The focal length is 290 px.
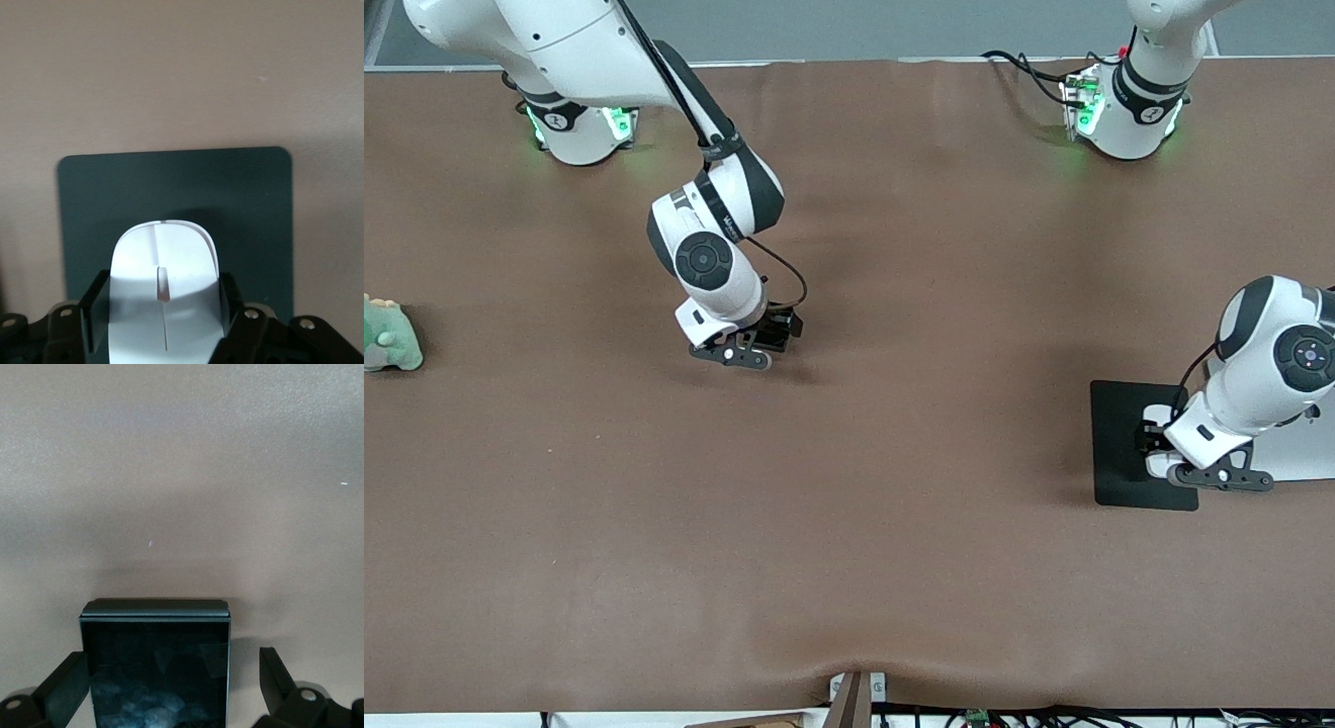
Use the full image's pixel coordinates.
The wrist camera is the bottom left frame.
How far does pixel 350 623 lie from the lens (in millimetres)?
152

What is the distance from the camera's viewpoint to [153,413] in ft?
0.422

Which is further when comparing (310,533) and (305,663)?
(305,663)

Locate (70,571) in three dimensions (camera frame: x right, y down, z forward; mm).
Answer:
(-57, 13, 151)

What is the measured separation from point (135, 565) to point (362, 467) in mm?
117

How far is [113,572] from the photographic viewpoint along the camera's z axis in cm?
15.0

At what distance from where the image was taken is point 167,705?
148mm

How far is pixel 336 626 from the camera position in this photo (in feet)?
0.501

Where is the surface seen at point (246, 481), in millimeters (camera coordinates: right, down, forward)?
(30, -30, 134)

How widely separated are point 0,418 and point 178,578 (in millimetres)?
109

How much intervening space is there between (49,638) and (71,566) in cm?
4.6

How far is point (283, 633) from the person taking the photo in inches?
6.11

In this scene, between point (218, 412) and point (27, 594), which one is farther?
point (27, 594)

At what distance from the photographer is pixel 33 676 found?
171 millimetres

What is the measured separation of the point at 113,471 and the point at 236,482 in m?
0.057

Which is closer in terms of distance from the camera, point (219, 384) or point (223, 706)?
point (219, 384)

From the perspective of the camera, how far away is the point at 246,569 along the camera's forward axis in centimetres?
14.6
